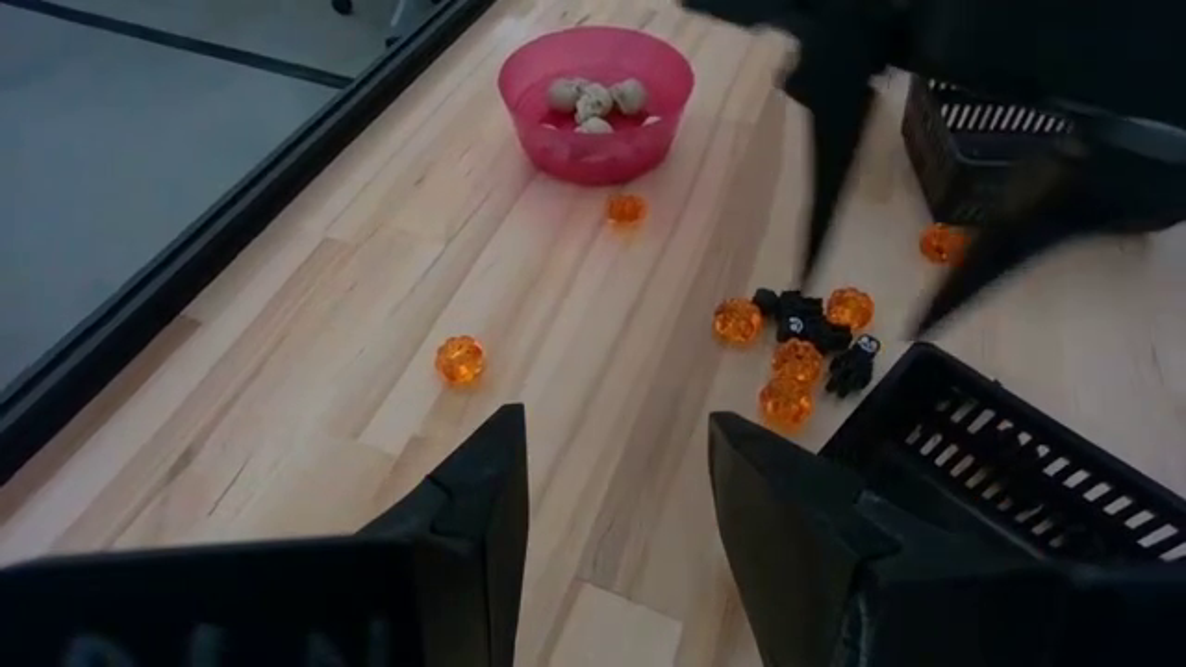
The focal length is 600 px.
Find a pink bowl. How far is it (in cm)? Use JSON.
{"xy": [599, 54], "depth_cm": 39.9}
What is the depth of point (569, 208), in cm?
36.0
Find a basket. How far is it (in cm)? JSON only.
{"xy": [1007, 478], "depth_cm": 23.4}
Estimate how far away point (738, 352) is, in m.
0.298
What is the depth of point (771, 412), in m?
0.273
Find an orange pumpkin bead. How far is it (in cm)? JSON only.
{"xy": [738, 315], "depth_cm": 30.2}
